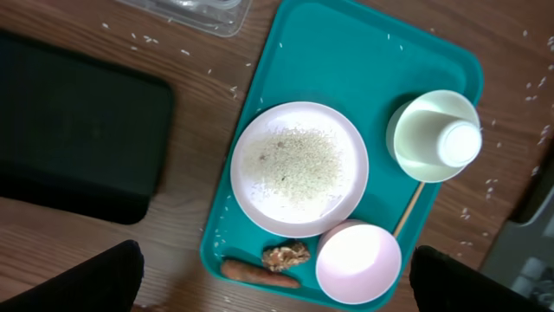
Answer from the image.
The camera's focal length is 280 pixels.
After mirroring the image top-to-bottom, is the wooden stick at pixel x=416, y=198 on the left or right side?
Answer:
right
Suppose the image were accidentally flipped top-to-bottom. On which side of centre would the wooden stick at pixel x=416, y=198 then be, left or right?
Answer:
right
